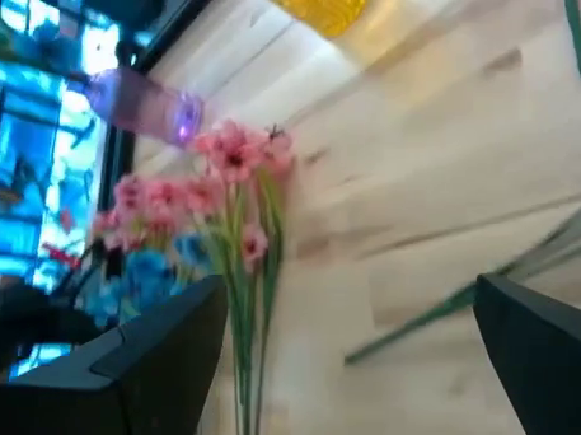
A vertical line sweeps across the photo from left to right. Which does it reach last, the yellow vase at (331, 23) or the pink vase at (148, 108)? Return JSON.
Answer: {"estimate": "the yellow vase"}
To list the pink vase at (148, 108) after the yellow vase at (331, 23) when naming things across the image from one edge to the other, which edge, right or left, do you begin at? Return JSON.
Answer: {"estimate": "right"}
